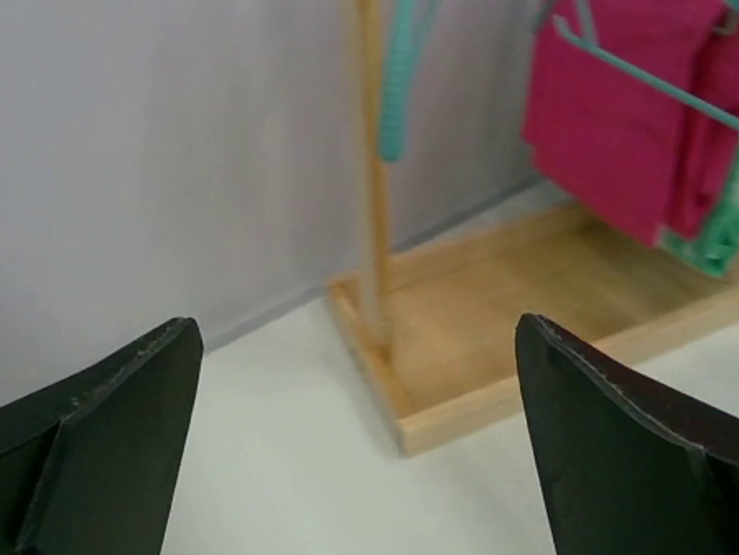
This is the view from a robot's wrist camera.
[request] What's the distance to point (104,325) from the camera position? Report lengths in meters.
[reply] 0.704 m
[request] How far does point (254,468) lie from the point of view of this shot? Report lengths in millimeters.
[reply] 667 mm
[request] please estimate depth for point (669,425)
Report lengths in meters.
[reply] 0.084 m
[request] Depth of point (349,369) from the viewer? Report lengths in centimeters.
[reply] 75.5 cm
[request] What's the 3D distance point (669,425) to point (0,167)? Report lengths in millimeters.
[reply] 594 mm
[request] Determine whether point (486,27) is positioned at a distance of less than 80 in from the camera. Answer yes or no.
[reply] yes
